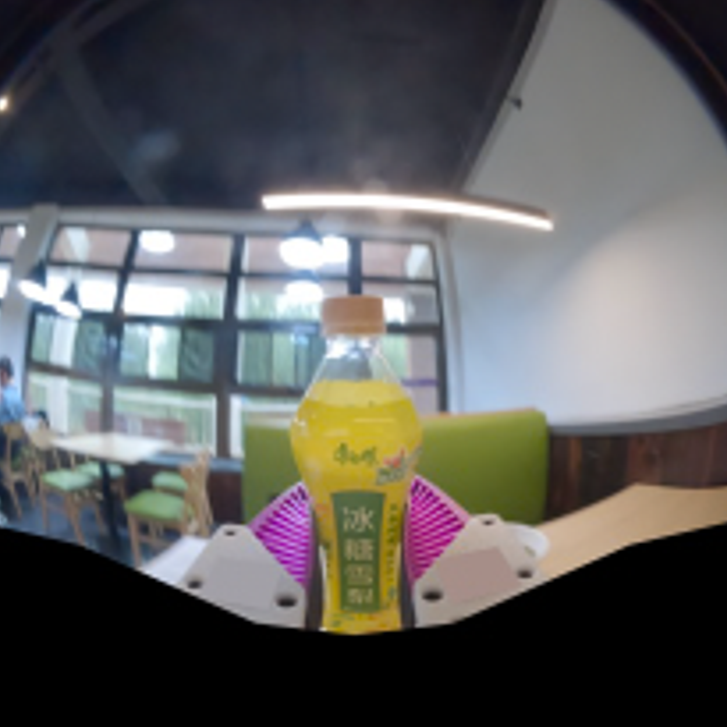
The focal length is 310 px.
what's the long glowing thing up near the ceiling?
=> a strip light
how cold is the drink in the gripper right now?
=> can't tell from a photo
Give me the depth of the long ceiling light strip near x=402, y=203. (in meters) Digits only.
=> 1.03
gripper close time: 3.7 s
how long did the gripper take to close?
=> The gripper took 3.7 s to close.
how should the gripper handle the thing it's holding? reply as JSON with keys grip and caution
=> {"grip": "hold around the body, firm but gentle", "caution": "don't squeeze hard, the plastic may buckle"}
